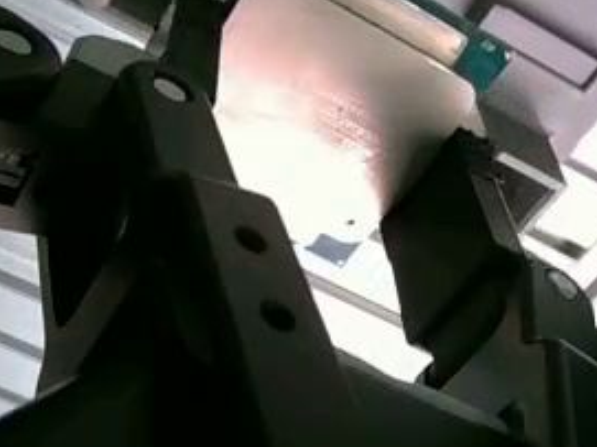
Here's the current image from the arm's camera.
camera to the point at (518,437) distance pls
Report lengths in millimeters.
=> 93
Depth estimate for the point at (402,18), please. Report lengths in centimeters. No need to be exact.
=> 14
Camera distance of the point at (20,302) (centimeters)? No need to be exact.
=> 45
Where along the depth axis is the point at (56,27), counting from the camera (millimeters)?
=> 360
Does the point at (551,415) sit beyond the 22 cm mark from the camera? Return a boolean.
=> False
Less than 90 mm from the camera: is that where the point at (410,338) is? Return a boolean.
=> False
